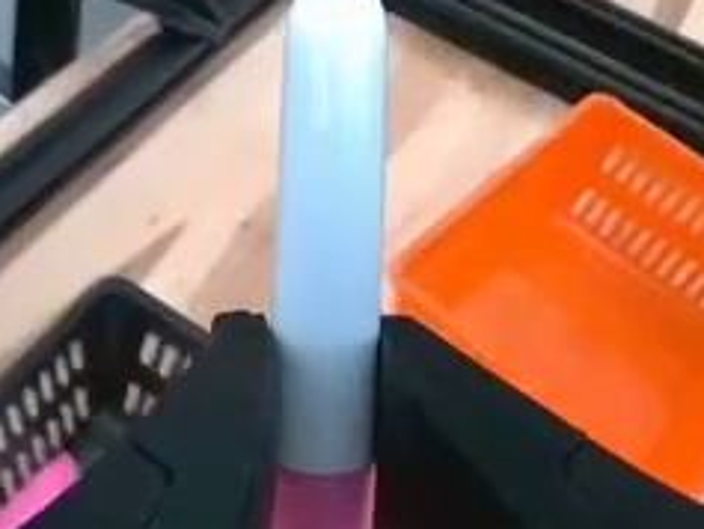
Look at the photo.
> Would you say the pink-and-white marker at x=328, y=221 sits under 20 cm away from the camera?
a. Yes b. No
a
